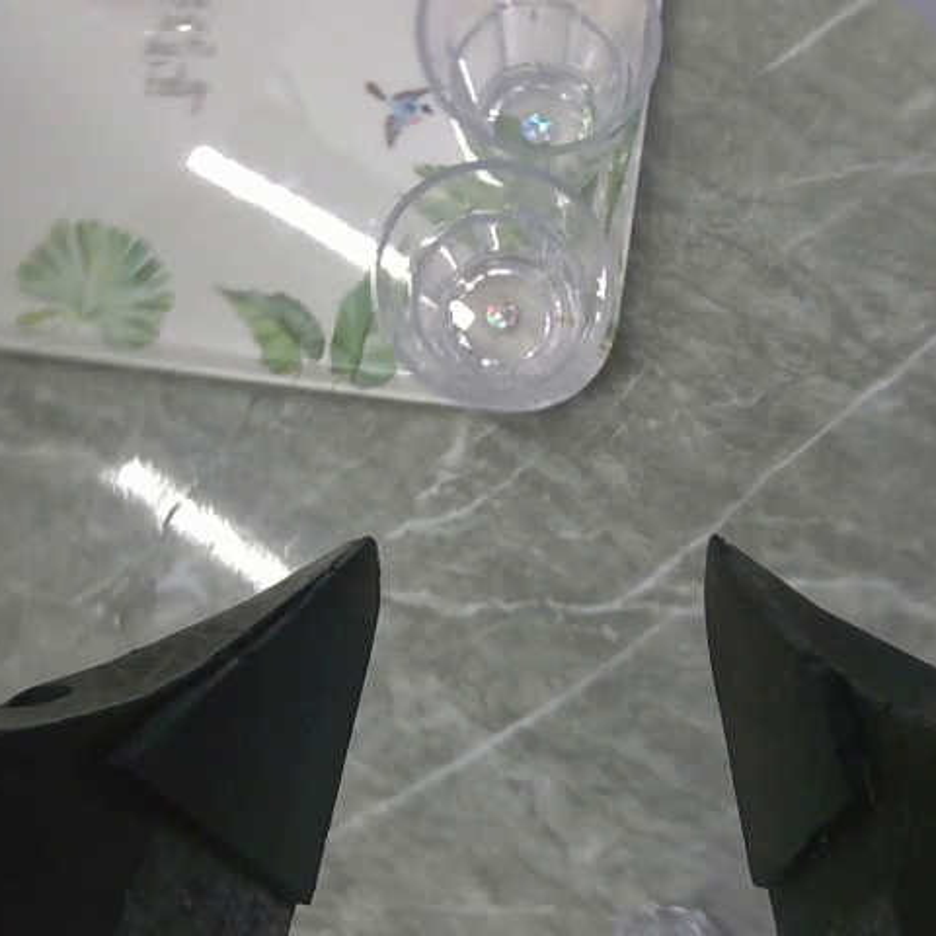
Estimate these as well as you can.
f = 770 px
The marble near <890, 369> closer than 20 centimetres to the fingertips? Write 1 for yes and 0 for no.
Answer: 0
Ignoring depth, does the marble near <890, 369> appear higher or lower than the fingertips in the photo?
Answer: higher
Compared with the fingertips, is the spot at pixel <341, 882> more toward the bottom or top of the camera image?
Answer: bottom
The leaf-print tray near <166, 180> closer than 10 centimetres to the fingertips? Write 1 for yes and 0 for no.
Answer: 0
